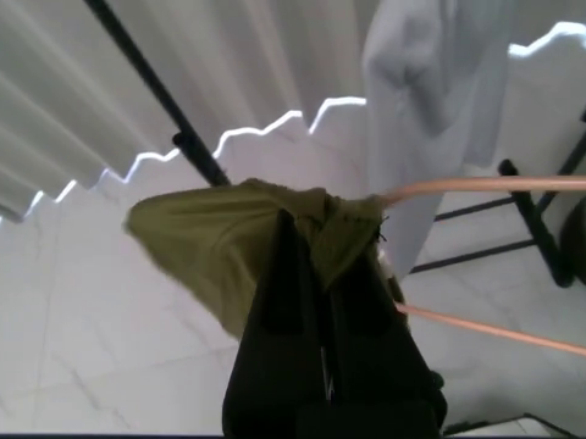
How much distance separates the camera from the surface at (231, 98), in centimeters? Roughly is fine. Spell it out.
One hundred forty centimetres.
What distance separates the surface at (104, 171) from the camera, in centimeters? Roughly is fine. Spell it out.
One hundred sixty centimetres.
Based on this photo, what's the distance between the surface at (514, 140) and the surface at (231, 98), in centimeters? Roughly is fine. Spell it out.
Ninety-six centimetres.
